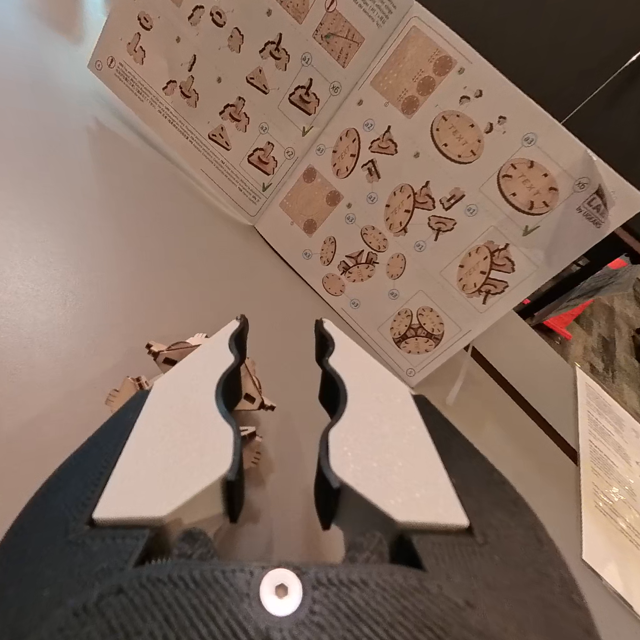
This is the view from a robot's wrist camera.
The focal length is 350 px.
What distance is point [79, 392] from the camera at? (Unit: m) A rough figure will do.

~0.14 m

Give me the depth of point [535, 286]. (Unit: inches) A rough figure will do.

~10 in

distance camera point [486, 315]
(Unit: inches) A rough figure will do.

~10 in

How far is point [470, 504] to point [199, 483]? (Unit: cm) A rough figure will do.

~5 cm

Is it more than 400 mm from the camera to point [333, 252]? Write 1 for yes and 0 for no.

0

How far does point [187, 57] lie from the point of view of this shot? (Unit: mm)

~264 mm

